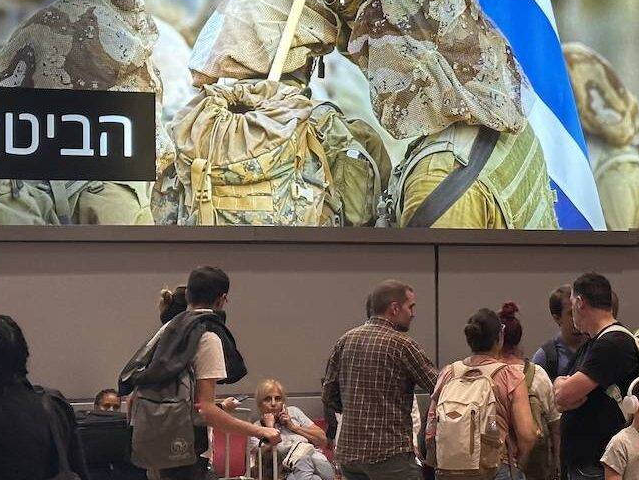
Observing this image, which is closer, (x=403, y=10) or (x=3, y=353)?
(x=3, y=353)

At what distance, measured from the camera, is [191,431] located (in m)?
5.70

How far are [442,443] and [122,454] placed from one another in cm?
291

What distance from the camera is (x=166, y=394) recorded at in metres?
5.69

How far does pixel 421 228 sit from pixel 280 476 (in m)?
2.14

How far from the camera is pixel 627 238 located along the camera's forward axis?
9199 millimetres

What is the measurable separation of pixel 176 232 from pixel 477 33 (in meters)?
2.39

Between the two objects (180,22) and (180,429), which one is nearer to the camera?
(180,429)

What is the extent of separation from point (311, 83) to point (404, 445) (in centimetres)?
359

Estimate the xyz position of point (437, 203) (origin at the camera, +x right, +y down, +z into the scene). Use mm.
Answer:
(771, -241, 8872)

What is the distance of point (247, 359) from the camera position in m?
8.67

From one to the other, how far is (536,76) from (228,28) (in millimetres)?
2117

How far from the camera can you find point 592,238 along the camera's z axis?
9137 mm

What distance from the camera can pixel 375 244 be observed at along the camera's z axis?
8.88m

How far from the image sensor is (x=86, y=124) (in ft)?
27.0

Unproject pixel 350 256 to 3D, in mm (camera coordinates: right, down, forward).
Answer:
(201, 110, 8835)

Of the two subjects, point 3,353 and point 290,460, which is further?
point 290,460

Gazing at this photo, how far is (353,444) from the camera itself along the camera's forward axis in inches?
220

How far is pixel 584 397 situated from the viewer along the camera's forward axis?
5331 mm

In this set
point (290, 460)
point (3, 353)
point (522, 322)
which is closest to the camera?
point (3, 353)

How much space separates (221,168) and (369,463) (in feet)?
10.8

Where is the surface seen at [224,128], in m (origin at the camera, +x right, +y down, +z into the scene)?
(-0.59, -0.70, 8.48)

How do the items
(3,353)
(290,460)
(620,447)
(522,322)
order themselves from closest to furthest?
(3,353)
(620,447)
(290,460)
(522,322)
